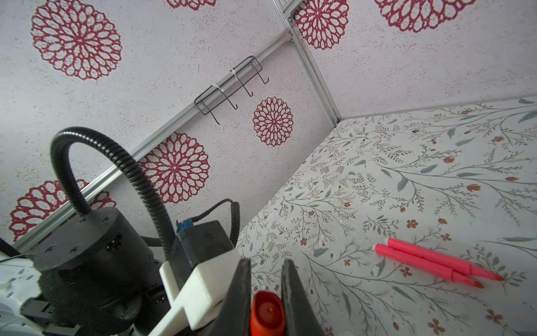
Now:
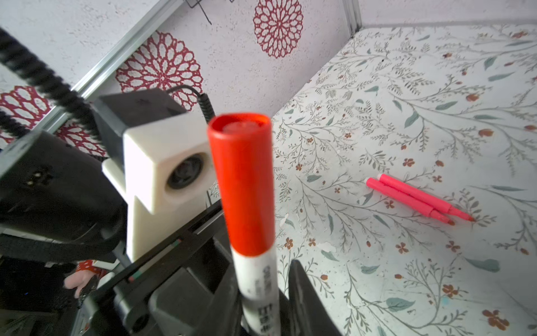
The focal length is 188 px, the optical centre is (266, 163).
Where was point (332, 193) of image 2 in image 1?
[342, 267]
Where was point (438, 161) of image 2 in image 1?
[440, 219]
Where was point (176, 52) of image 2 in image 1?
[189, 146]
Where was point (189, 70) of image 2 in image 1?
[198, 159]
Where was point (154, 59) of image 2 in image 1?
[170, 152]
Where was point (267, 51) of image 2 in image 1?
[265, 141]
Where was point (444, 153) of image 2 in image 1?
[442, 210]
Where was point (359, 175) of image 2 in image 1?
[366, 243]
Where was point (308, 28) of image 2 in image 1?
[297, 123]
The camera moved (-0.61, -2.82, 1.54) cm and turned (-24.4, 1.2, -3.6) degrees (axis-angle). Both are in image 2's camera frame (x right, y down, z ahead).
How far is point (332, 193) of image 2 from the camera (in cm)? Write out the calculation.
Same point in image 1: (342, 267)
Lens distortion: small, but non-square pixels can throw off triangulation
Depth by eye ≈ 36.5 cm
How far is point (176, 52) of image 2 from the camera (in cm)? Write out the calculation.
Same point in image 1: (189, 146)
Lens distortion: small, but non-square pixels can throw off triangulation
Depth by eye ≈ 49.6 cm
